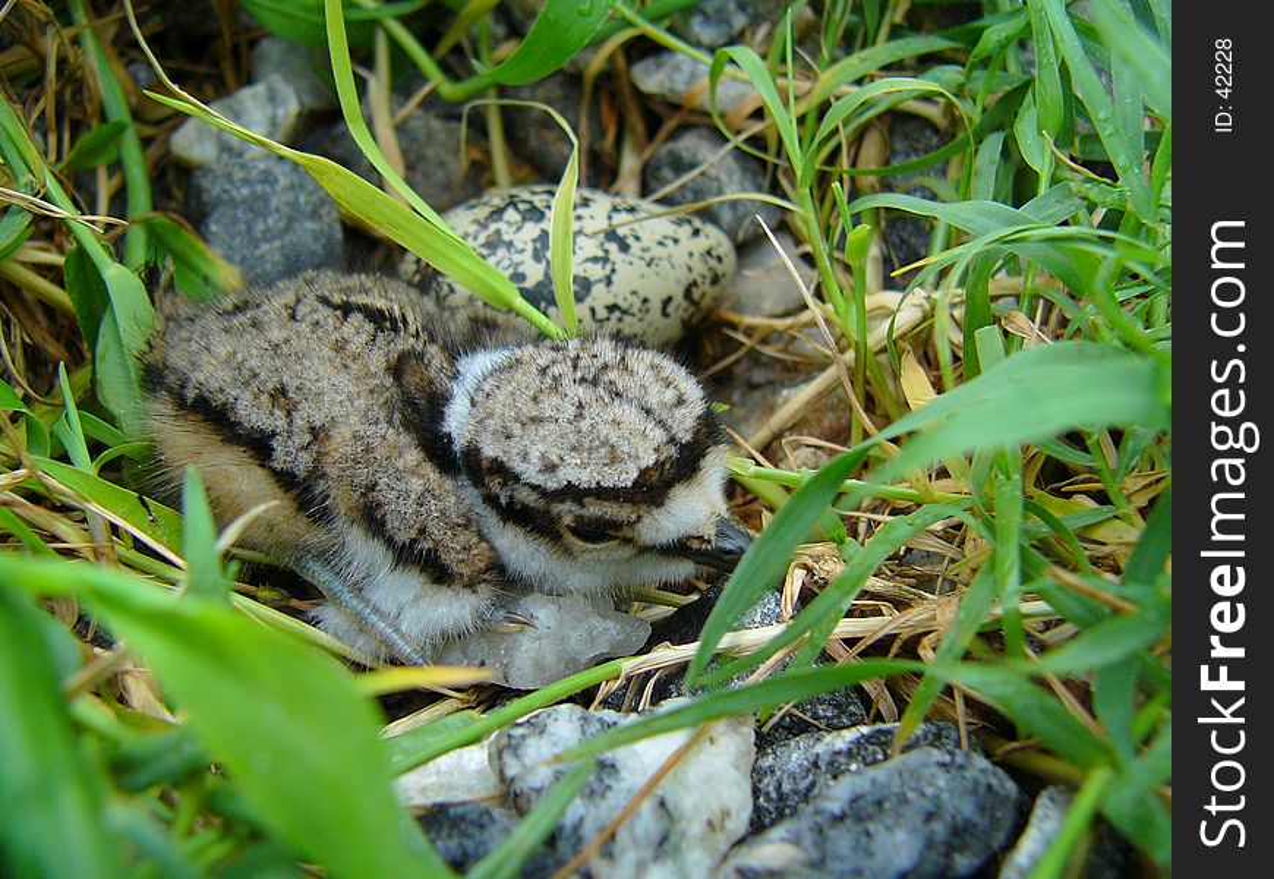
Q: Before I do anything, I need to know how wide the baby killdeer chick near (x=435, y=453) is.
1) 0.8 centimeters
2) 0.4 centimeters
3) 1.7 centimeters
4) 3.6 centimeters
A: 4
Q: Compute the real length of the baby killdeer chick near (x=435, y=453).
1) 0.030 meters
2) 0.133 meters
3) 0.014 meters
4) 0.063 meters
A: 4
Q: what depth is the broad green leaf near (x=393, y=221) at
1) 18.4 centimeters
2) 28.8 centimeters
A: 1
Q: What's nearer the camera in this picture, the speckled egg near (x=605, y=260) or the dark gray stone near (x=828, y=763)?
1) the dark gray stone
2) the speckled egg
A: 1
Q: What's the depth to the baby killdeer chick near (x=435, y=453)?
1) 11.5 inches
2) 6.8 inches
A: 2
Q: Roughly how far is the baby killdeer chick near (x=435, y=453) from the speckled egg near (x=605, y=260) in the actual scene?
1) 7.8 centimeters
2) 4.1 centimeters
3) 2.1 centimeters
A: 2
